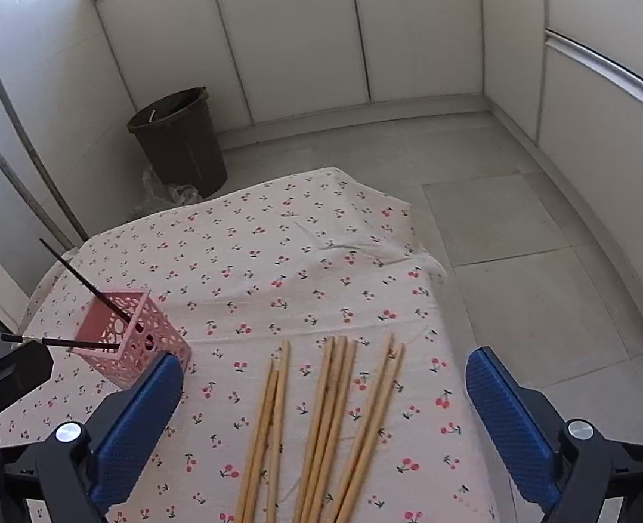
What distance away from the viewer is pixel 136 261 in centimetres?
49.5

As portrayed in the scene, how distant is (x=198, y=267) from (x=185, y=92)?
0.84 metres

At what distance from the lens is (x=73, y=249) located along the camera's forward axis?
61.2 cm

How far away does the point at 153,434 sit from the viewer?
86 mm

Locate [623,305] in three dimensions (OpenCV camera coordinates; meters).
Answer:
(0.608, 0.094, 0.552)

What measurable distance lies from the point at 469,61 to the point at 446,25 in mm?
153

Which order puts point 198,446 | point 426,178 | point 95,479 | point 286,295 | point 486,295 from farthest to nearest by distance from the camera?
point 426,178
point 486,295
point 286,295
point 198,446
point 95,479

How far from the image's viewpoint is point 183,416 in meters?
0.32

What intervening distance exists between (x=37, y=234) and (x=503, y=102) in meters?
1.32

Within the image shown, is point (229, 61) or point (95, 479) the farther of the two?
point (229, 61)

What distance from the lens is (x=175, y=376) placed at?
0.10 meters

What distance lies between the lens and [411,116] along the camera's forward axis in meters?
1.18

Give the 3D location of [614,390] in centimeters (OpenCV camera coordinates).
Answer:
(50.2, 22.5, 45.2)

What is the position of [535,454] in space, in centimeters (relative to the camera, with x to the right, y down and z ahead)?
(5.0, 4.5, 6.6)

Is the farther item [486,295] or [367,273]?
[486,295]

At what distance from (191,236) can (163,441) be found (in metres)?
0.29

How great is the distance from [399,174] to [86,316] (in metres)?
0.86

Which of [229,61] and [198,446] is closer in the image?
[198,446]

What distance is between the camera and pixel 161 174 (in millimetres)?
1007

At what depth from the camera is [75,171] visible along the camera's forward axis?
0.80 m

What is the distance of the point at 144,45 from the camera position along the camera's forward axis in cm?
93.6

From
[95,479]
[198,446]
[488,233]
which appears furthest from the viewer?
[488,233]

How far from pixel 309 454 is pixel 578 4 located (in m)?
0.84
